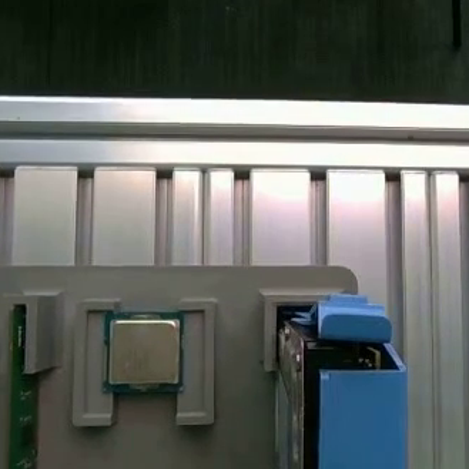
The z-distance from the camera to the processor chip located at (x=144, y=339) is 26.1 cm.
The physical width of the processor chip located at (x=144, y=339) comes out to 3.3 cm.
